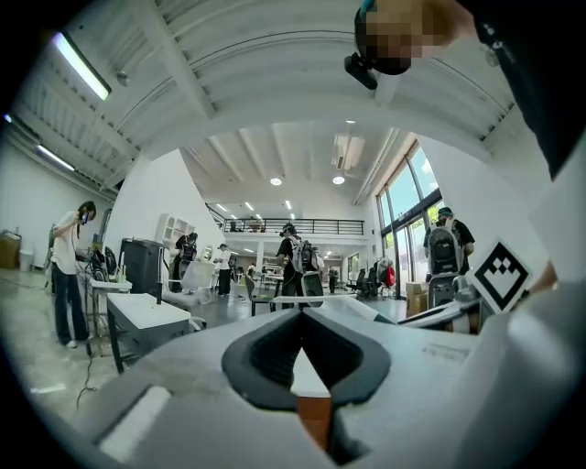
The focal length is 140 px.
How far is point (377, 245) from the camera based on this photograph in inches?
196.88

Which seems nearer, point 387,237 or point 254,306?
point 254,306

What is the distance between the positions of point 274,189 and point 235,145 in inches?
110.44

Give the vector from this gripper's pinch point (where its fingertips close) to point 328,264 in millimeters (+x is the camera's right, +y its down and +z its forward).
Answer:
(1631, 1353, 6710)

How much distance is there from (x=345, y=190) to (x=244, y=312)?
6644 mm

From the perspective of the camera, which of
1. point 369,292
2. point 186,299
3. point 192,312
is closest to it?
point 186,299

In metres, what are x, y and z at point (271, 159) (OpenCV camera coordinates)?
(-1.116, -3.508, 5.746)

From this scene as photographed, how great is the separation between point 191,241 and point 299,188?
18.095 ft

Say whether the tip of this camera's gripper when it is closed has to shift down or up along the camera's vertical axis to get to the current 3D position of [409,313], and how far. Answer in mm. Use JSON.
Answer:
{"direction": "down", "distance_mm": 1470}

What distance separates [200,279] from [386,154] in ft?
18.54

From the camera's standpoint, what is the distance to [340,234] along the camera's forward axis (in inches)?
235.08

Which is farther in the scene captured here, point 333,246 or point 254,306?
point 333,246

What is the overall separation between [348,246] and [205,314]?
5826 millimetres

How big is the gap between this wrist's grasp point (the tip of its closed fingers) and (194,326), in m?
1.89

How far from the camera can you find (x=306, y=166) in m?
5.87

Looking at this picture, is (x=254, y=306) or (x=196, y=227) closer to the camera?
(x=254, y=306)

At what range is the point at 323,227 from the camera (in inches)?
247.60

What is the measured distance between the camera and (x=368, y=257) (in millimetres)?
5603

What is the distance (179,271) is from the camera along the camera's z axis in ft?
7.34

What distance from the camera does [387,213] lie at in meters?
4.75

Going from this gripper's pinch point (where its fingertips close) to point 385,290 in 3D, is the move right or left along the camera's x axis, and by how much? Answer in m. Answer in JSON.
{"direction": "right", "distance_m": 2.910}

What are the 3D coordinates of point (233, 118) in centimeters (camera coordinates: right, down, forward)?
(-66.8, -125.6, 112.0)

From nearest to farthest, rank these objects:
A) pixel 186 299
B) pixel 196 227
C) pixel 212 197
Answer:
pixel 186 299 → pixel 196 227 → pixel 212 197

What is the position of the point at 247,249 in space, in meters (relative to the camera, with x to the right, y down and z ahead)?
(-2.573, 0.691, 7.083)

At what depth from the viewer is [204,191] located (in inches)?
285.42

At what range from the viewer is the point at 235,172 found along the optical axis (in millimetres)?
6324

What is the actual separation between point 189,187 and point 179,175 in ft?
1.55
